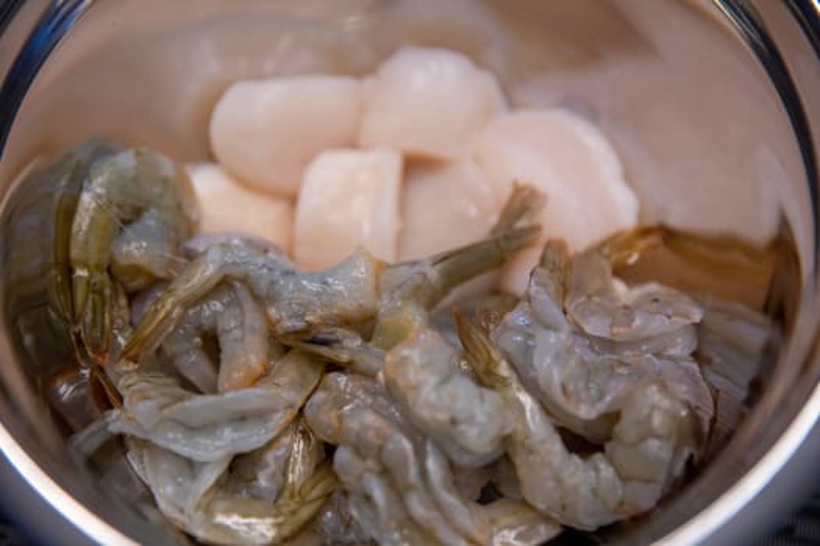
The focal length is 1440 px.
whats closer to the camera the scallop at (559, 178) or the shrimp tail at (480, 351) shrimp tail
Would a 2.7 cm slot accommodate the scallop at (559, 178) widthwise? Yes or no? no
